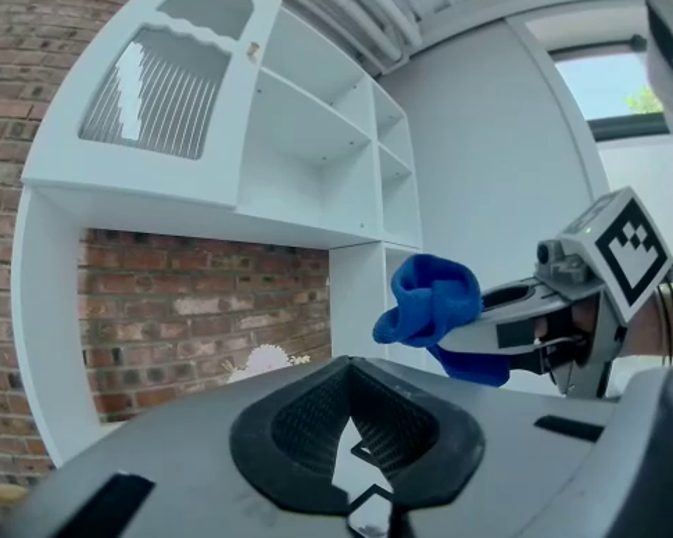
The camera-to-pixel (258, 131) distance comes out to 50.3 centimetres.
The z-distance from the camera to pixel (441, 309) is 12.6 centimetres.
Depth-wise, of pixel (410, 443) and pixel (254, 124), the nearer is pixel (410, 443).
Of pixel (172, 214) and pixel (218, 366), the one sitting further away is pixel (218, 366).
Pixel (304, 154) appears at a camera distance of 64.4 centimetres.
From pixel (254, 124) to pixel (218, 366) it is 67.9 centimetres.
